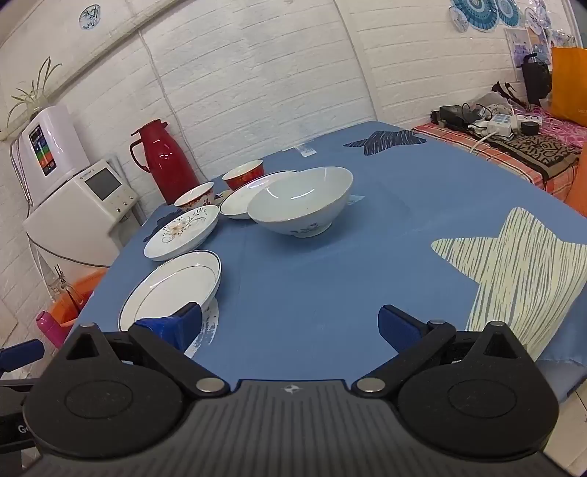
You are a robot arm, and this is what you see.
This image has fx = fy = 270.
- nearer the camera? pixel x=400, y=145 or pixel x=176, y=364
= pixel x=176, y=364
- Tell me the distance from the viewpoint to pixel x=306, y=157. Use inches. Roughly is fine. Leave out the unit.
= 29
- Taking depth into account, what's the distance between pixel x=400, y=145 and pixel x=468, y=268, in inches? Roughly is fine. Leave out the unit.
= 17
